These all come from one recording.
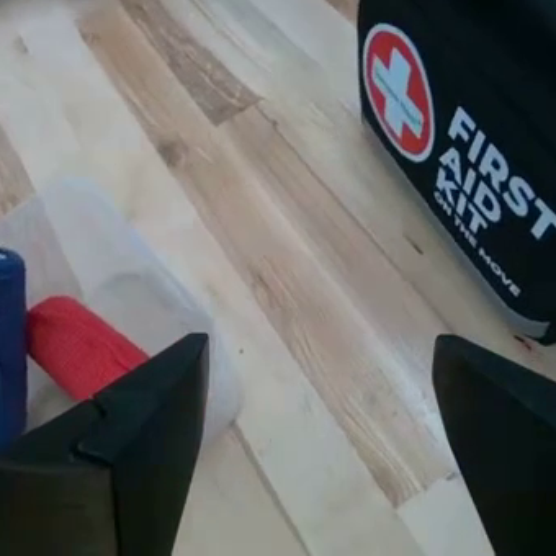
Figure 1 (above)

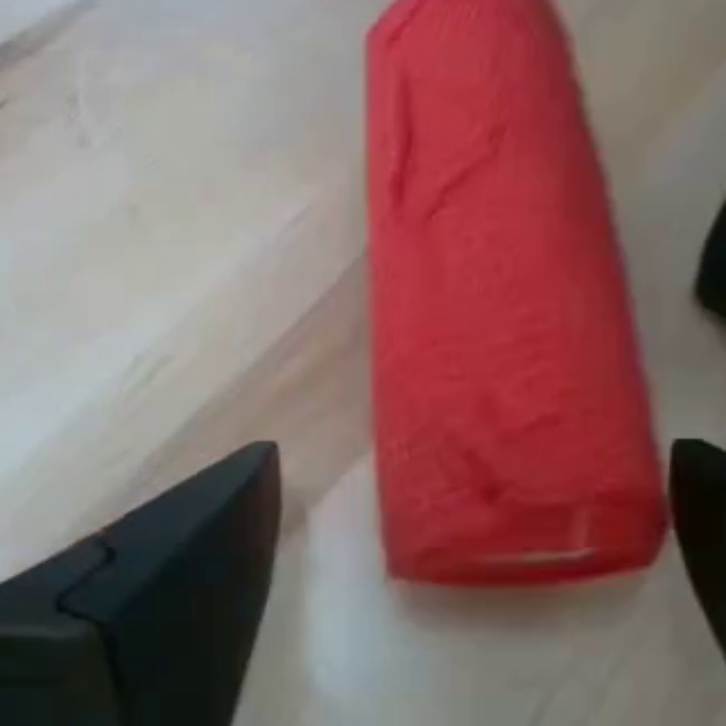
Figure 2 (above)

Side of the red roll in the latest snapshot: right.
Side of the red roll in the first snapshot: left.
